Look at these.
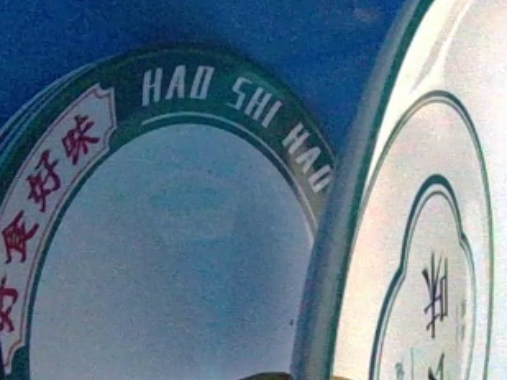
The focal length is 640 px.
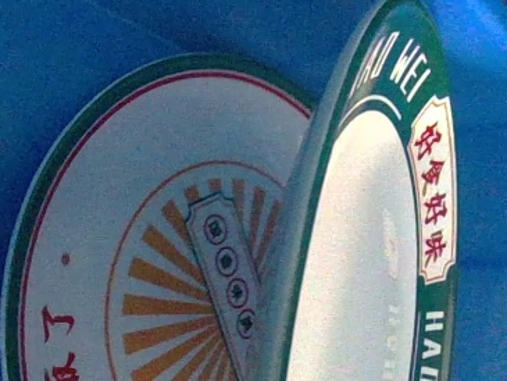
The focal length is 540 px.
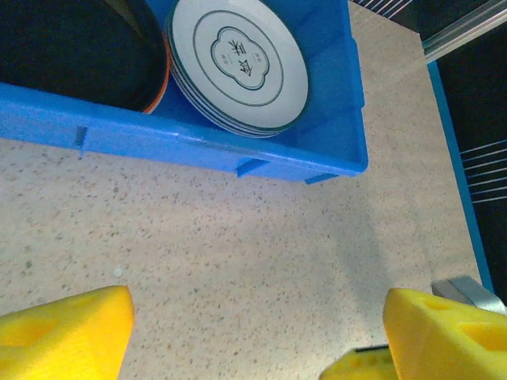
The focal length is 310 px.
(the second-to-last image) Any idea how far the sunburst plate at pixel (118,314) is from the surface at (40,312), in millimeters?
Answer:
29 millimeters
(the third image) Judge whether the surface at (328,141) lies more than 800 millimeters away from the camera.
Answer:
no
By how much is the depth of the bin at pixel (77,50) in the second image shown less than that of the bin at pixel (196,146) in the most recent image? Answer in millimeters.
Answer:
60 millimeters
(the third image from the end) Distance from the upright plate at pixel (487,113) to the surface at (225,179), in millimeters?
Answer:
86 millimeters
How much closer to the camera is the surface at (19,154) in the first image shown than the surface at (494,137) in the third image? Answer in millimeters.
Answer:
484 millimeters
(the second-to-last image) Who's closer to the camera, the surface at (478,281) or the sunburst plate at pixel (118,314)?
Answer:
the sunburst plate at pixel (118,314)
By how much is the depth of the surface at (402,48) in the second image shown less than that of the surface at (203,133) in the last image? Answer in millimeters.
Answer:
86 millimeters
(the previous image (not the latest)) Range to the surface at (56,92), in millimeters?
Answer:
164 millimeters
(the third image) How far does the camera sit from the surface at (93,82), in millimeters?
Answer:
255 millimeters
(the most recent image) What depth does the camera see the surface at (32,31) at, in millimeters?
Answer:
234 millimeters
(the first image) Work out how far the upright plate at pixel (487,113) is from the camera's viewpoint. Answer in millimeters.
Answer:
164 millimeters
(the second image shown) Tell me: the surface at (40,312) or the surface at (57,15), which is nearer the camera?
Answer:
the surface at (40,312)
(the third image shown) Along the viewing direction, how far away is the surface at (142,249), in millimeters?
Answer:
278 millimeters
